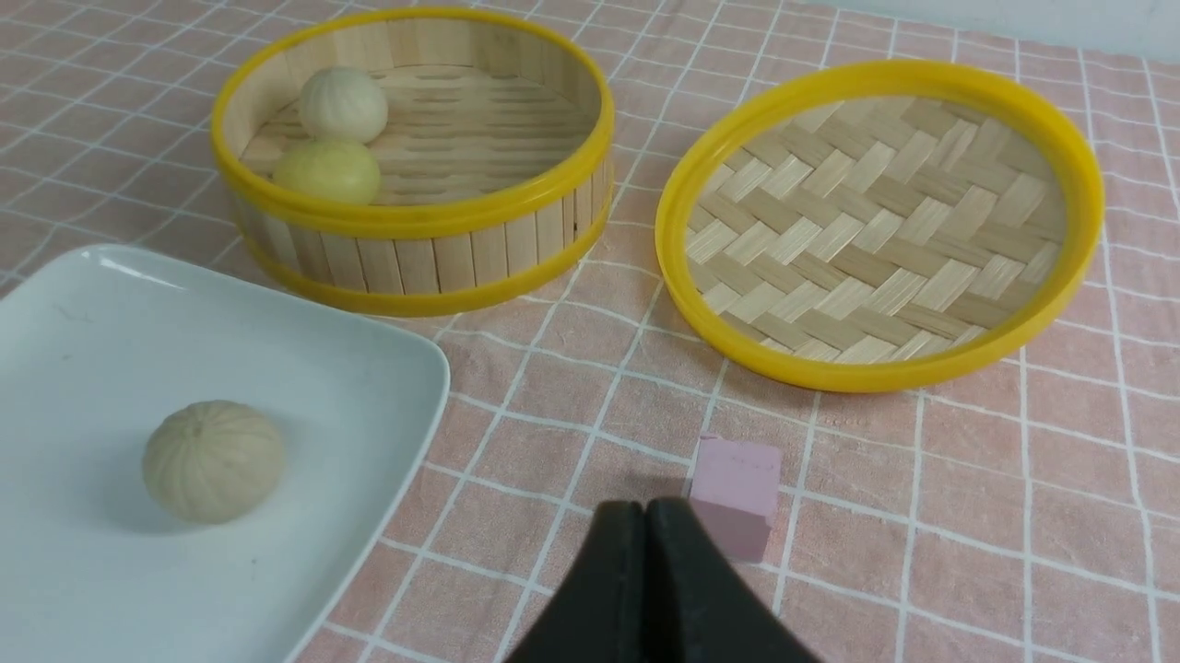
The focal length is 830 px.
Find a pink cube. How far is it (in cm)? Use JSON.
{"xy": [739, 466], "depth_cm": 34.0}
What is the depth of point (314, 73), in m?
0.532
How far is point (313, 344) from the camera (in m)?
0.421
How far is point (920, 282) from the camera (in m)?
0.430
